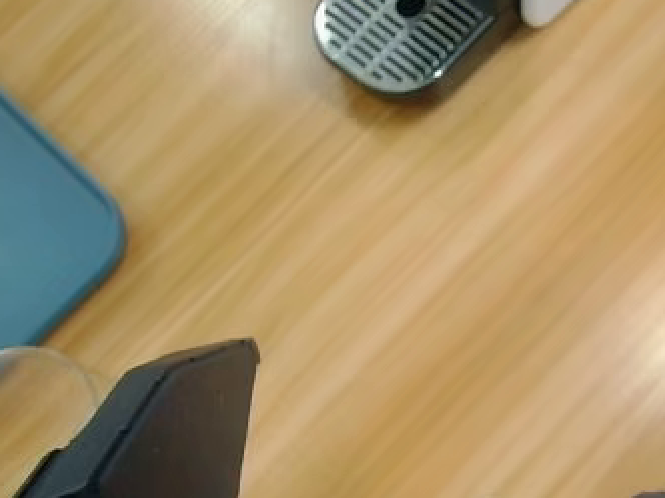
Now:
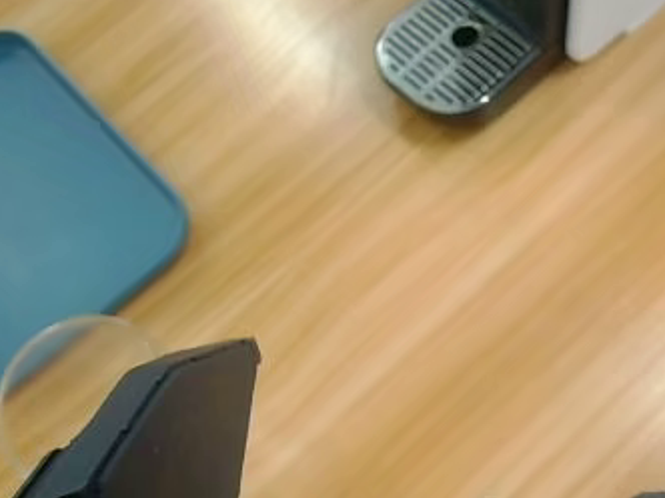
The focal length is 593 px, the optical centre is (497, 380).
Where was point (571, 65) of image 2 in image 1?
[528, 31]
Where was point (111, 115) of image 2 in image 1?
[33, 110]
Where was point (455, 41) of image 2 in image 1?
[400, 10]
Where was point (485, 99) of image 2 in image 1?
[437, 73]
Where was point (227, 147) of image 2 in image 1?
[161, 139]
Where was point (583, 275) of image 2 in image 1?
[552, 262]
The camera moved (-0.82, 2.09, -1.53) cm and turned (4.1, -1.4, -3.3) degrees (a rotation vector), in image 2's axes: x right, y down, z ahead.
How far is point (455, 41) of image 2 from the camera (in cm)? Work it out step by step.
Match in image 1: (400, 10)
Lens distortion: small
Without the rotation = (400, 10) rotated by (-4.1, 1.4, 3.3) degrees = (438, 63)
Shift in y = 63 - 41 = 22 px
Pixels from centre = 63 - 380 = -317 px
Depth = (focal length * move down - pixels from centre * move ahead) / shift = (593 * 2.09 - (-317) * (-1.53)) / 22 = (1239.37 - 485.01) / 22 = 754.36 / 22 = 34.3 cm
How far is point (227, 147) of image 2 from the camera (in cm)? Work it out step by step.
Match in image 1: (161, 139)
Lens distortion: small
Without the rotation = (161, 139) rotated by (-4.1, 1.4, 3.3) degrees = (201, 172)
Shift in x = 201 - 227 = -26 px
Pixels from centre = 201 - 497 = -296 px
Depth = (focal length * move right - pixels from centre * move ahead) / shift = (593 * (-0.82) - (-296) * (-1.53)) / (-26) = (-486.26 - 452.88) / (-26) = -939.14 / (-26) = 36.1 cm
